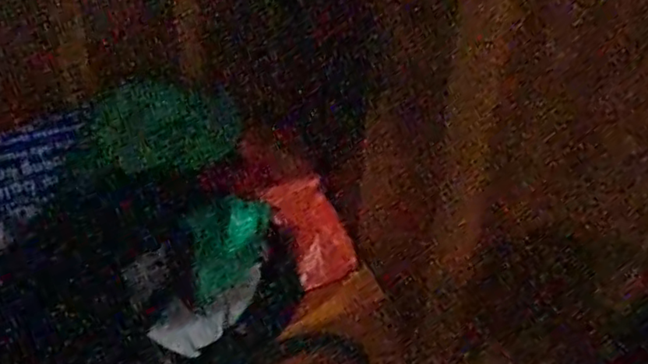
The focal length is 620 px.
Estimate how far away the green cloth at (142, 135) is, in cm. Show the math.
Edges: (66, 161), (240, 120)
Actual size: about 19.7 cm
Size in pixels = sqrt((240 - 66)^2 + (161 - 120)^2) = 179 px
Depth = focal length * actual size / size in pixels = 620 * 19.7 / 179 = 68.2 cm
